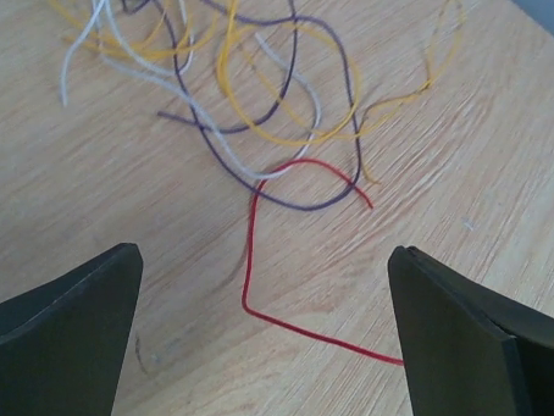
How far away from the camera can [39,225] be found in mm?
195

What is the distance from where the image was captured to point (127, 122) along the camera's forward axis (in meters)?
0.229

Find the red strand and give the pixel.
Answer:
(248,259)

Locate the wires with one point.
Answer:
[223,67]

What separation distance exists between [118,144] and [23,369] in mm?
159

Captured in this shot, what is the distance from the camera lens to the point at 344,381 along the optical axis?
0.211 metres

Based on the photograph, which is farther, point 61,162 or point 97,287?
point 61,162

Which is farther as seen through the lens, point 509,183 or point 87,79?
point 509,183

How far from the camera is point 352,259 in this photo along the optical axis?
23.9 centimetres

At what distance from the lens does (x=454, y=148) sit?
11.78 inches

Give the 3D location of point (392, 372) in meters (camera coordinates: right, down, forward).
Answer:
(0.053, 0.075, 0.220)

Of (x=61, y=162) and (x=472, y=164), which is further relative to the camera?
(x=472, y=164)

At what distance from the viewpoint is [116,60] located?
0.797 ft

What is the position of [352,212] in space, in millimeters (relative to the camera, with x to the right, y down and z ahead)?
(39, 2, 251)

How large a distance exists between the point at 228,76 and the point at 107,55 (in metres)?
0.064

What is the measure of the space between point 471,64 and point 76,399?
1.101ft

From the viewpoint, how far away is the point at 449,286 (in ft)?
0.347

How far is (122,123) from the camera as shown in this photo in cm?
22.8

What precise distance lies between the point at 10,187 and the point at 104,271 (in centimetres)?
11.0
